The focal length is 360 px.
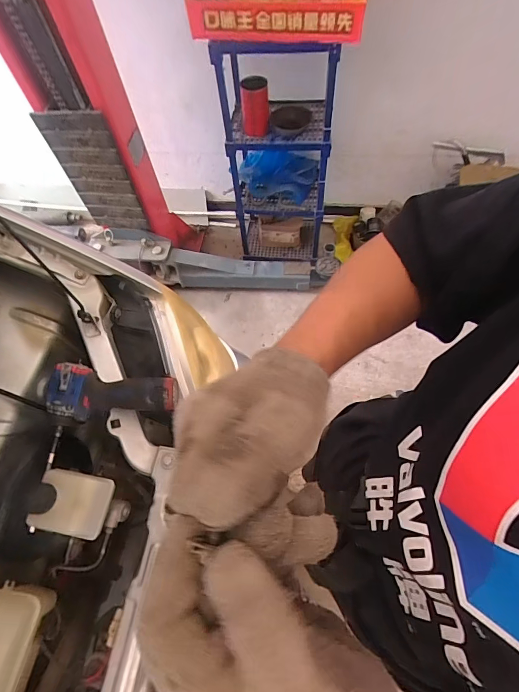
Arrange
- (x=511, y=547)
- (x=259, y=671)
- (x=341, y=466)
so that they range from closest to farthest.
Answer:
(x=259, y=671) < (x=511, y=547) < (x=341, y=466)

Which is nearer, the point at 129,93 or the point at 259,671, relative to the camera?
the point at 259,671

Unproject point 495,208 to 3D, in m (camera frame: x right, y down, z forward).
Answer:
(0.180, -0.105, 0.275)

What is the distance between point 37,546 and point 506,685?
688 millimetres

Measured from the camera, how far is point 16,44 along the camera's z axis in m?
1.054

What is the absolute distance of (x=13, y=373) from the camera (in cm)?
63.8

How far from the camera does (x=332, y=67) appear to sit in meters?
1.222

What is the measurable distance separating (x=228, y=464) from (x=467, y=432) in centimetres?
16.7

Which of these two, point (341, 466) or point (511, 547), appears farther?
point (341, 466)

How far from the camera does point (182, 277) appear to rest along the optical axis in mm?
1812

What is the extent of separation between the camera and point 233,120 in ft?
5.126

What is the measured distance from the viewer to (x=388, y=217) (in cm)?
191.9

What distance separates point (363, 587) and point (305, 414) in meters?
0.245

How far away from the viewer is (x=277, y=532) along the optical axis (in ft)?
0.566

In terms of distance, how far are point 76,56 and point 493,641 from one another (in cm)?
152.4

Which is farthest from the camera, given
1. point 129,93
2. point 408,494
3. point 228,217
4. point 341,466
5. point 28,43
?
point 228,217

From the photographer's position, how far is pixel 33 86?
46.00 inches

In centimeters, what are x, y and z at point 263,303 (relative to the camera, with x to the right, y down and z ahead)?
(2.3, -22.1, 187.4)

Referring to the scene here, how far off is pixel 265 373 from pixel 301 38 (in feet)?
4.312

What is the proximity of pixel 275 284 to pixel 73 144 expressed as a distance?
1.027 meters

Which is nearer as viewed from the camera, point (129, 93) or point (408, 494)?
point (408, 494)

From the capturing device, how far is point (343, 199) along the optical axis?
2.020m

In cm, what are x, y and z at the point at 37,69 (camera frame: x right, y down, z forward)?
(-68.9, -85.5, 111.4)
